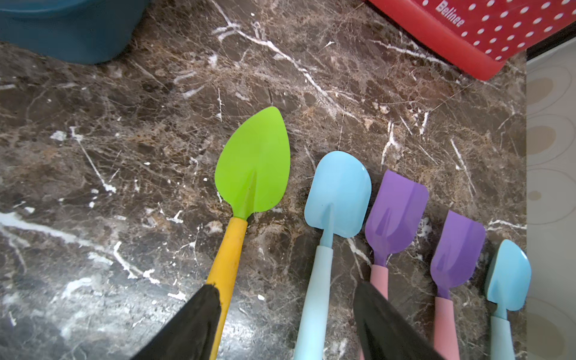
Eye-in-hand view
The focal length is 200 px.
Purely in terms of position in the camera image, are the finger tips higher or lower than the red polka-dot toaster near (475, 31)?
Lower.

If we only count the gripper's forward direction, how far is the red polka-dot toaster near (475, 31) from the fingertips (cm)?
Approximately 26.9 cm.

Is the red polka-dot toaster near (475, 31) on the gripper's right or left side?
Right.

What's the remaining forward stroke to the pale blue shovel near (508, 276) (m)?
Approximately 0.131 m.

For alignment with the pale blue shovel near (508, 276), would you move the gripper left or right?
Right.

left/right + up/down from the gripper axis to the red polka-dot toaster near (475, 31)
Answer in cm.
Right by 25.4 cm, up by 13.3 cm.

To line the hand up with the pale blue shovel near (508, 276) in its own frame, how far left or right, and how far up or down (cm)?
Right by 30.3 cm, down by 14.7 cm.

